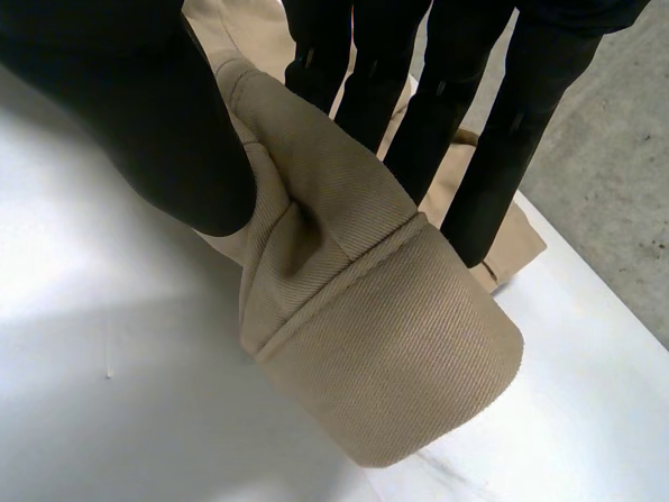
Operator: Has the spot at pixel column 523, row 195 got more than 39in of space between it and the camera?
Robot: no
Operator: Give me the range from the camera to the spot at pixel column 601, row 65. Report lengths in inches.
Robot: 22.9in
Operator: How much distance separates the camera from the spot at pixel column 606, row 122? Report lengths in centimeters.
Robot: 58.3cm
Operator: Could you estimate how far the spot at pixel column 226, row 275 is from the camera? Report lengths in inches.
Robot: 7.9in
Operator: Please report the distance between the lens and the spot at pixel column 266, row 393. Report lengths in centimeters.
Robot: 17.4cm
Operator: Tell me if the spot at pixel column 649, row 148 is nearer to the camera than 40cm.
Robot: no
